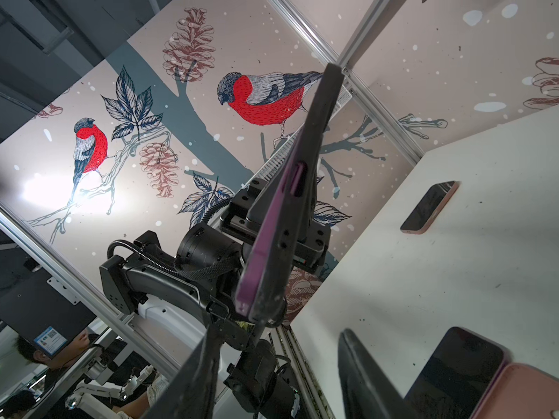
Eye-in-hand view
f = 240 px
Input: How far does the phone case at x=525, y=395 sit to either side of the jaws?
Output: Just about 24.0 centimeters right.
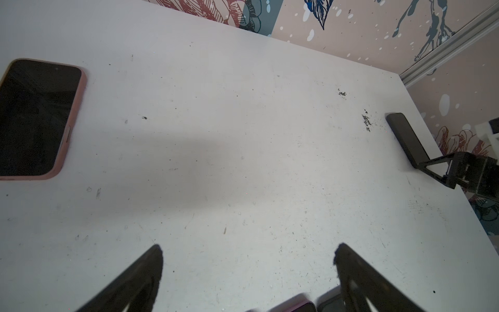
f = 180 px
Input: How far does the dark phone at x=42, y=87 sit to either side of the jaws?
Output: Just about 25.7 centimeters left.
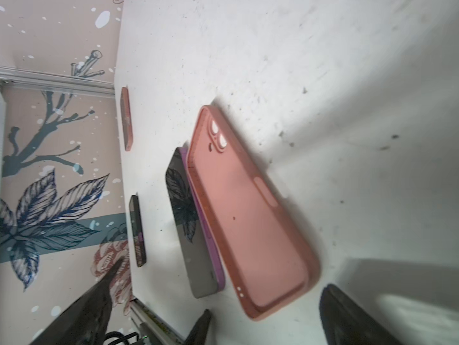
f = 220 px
Input: How far does the black phone at x=134, y=208 sit to either side of the jaws?
Output: Just about 18.3 centimeters left.
